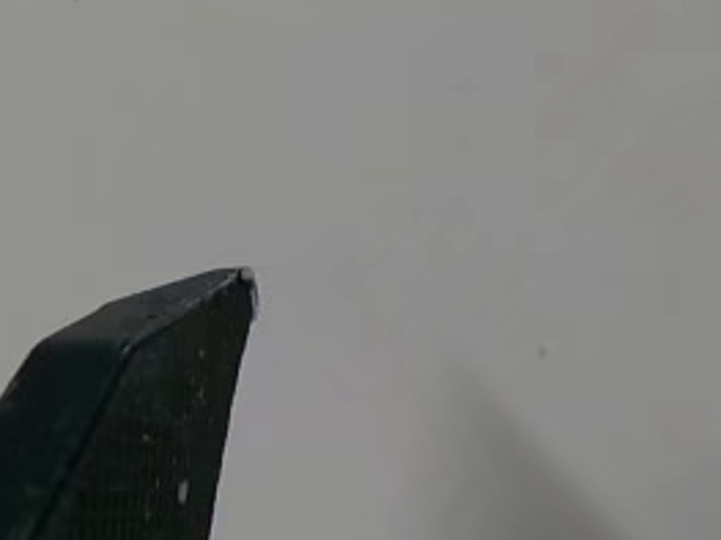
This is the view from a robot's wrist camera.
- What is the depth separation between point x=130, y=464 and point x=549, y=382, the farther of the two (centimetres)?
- Roughly 7.3 cm.
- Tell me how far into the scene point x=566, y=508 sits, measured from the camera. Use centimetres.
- 14.2 cm or so.
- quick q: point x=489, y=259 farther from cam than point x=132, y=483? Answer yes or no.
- yes
